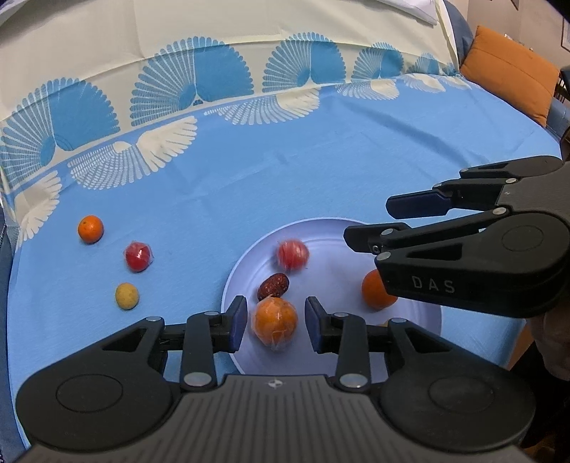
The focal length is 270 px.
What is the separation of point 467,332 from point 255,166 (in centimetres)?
35.4

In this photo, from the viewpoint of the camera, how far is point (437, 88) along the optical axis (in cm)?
69.8

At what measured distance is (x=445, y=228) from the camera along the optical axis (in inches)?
4.15

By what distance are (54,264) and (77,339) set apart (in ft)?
0.455

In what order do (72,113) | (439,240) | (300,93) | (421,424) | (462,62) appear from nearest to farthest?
(421,424) < (439,240) < (72,113) < (300,93) < (462,62)

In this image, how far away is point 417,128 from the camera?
453 mm

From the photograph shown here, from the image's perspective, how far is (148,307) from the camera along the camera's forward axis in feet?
0.807

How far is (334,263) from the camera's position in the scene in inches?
10.62

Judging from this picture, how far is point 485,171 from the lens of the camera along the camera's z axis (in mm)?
133

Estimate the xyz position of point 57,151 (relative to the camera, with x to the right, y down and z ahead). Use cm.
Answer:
(-42.0, -16.7, 35.6)

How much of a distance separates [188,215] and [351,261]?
0.207 m

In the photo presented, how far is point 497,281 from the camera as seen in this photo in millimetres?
63

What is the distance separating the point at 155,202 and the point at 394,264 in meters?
0.333

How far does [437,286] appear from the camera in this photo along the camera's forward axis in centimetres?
8.9

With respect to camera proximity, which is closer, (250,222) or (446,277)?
(446,277)

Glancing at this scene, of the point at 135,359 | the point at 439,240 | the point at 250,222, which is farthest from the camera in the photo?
the point at 250,222

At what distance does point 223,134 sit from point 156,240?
248mm

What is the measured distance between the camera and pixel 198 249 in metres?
0.294

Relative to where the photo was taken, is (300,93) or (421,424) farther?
(300,93)

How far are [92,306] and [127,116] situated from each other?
0.373 m

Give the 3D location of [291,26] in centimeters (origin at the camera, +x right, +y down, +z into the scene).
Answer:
(3.4, -51.3, 48.9)

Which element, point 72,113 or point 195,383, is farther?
point 72,113

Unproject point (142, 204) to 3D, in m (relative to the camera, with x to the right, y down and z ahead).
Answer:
(-0.195, -0.049, 0.345)
